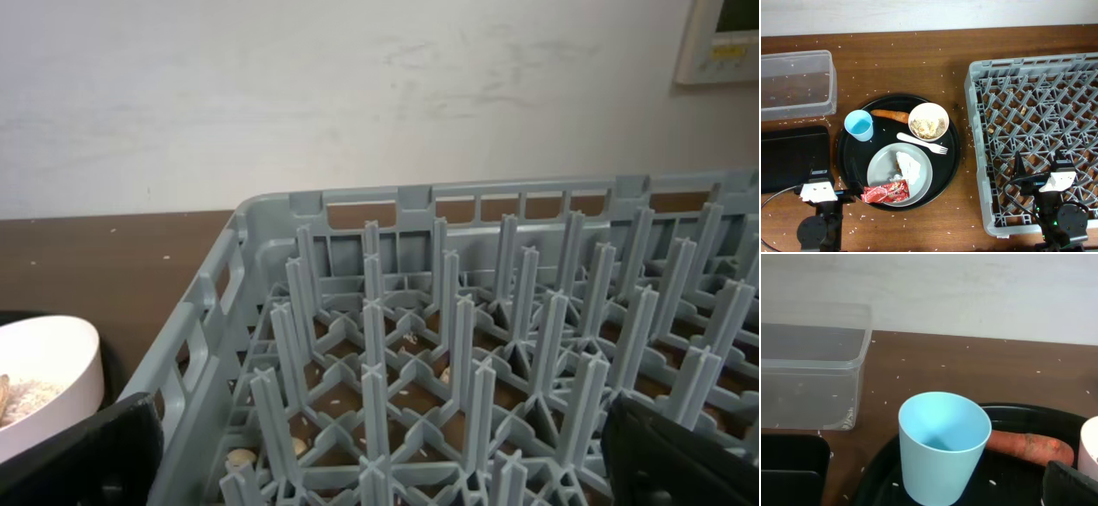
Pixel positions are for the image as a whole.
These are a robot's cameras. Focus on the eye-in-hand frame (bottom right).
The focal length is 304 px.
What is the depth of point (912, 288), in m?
0.585
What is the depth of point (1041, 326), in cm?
61.1
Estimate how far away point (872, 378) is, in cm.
46.2
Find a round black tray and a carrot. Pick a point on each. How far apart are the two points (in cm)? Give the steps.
Round black tray: pixel (1015, 488), depth: about 29.6 cm
Carrot: pixel (1030, 446), depth: about 31.2 cm
Gap across the image: about 4.3 cm
Depth gap = 31.2 - 29.6 = 1.6 cm
Straight-line distance = sqrt(gap across the image^2 + depth gap^2) = sqrt(4.3^2 + 1.6^2) = 4.6 cm
